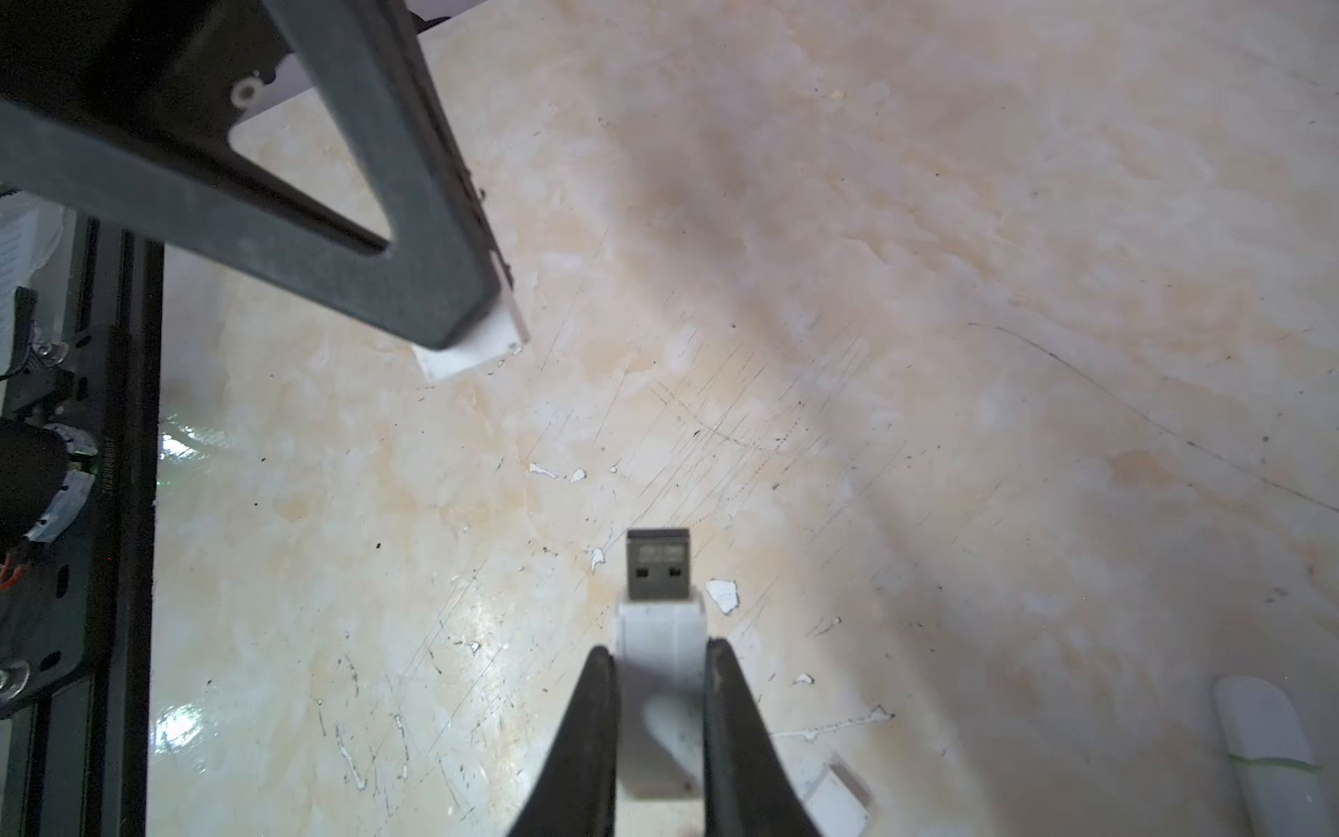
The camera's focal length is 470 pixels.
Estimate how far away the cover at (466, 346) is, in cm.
7.6
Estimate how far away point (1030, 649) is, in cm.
16.8
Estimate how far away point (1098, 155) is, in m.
0.232
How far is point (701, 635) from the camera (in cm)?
9.1
